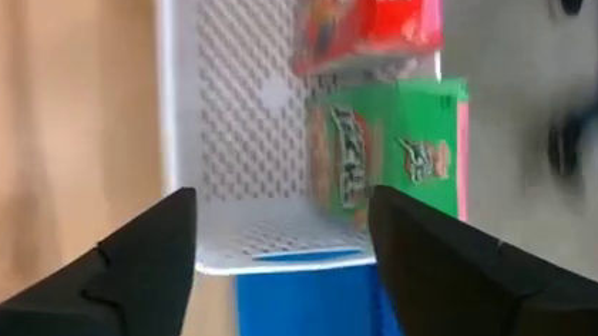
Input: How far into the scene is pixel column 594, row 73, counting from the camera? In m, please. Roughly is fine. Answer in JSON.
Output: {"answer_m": 1.43}
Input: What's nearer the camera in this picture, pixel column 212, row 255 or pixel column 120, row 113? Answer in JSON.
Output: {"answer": "pixel column 212, row 255"}
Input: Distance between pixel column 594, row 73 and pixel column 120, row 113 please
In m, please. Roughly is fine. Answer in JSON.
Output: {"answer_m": 1.52}
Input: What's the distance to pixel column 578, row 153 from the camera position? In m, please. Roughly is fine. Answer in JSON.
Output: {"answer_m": 1.42}
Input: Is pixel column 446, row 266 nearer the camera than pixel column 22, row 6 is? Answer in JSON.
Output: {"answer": true}
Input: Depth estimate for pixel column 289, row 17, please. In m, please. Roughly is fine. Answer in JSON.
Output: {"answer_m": 0.32}
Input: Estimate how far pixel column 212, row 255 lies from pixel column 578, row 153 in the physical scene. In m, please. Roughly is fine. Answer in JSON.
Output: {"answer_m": 1.45}
